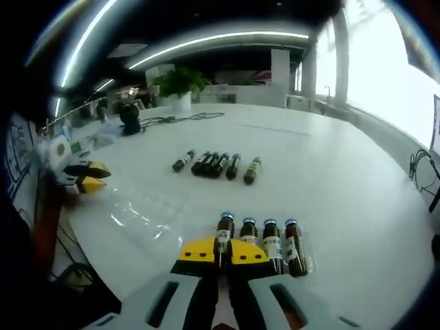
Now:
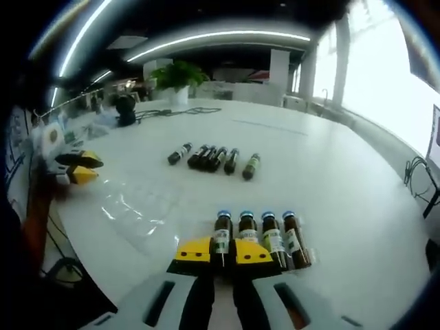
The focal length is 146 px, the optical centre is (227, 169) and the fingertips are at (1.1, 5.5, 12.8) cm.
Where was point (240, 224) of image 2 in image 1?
[242, 229]
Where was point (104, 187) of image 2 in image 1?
[113, 195]
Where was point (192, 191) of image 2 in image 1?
[196, 197]
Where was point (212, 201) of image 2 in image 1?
[214, 206]
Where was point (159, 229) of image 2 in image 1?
[165, 233]
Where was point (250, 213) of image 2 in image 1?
[252, 220]
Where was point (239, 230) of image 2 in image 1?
[240, 235]
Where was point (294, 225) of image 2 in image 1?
[294, 233]
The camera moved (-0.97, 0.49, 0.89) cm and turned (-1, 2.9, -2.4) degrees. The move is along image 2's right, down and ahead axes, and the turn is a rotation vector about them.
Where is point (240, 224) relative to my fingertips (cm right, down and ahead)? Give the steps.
Match in image 1: (242, 229)
Lens distortion: small
With the camera's turn undone = (242, 229) rotated by (1, -2.9, 2.4) degrees = (232, 226)
Disparity in x = 232 − 240 = -8 px, too small to triangulate
Depth ≈ 14.0 cm
Right of the camera ≈ 1.3 cm
Down from the camera ≈ 5.5 cm
Offset = (right, down, depth) − fingertips = (1.3, 5.5, 14.0) − (1.1, 5.5, 12.8) = (0.2, 0.0, 1.2) cm
If I closed now, would that point be between the fingertips? maybe
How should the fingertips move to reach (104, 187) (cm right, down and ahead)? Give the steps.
Match in image 1: (113, 195)
Lens distortion: too large to triangulate
Depth ≈ 19.0 cm
Right of the camera ≈ -22.1 cm
Down from the camera ≈ 3.2 cm
Offset = (right, down, depth) − fingertips = (-22.1, 3.2, 19.0) − (1.1, 5.5, 12.8) = (-23.2, -2.3, 6.2) cm
If I closed now, would that point be between the fingertips? no
